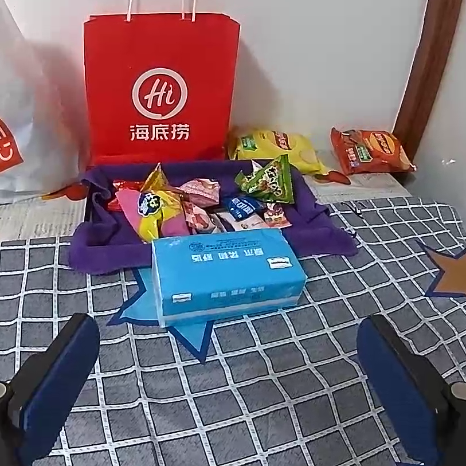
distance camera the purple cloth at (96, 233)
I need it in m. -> Approx. 0.433 m
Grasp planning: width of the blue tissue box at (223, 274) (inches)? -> Approx. 3.7 in
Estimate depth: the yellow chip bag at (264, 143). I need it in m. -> Approx. 0.647 m
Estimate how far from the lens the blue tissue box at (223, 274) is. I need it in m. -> Approx. 0.356 m
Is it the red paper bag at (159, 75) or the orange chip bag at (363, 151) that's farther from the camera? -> The orange chip bag
